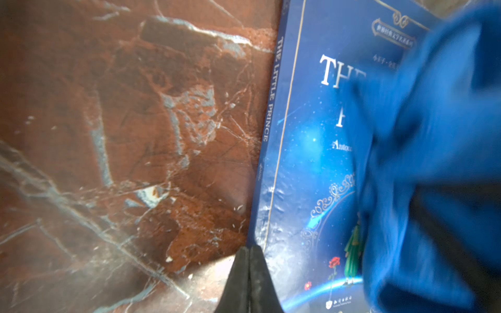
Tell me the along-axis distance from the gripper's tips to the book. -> about 57 millimetres
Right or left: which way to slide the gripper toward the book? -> right
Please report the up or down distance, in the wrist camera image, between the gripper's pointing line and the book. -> up 99 millimetres
